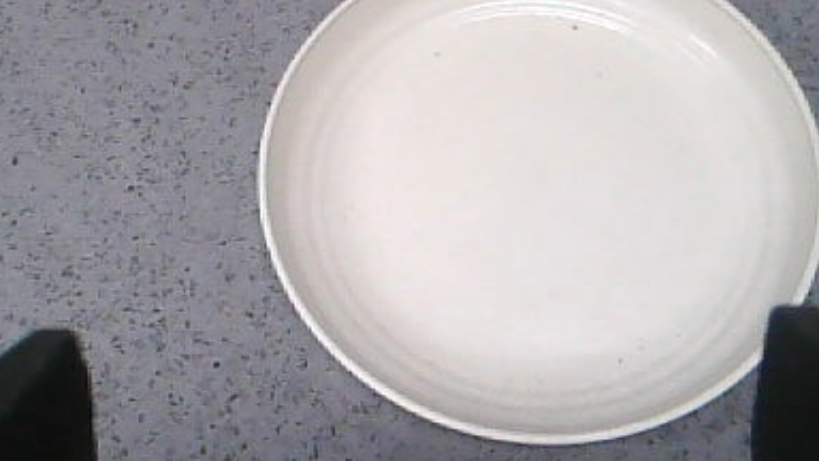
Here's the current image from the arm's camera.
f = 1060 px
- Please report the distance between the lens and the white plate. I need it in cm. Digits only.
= 39.3
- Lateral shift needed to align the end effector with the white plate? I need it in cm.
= 5.1 to the right
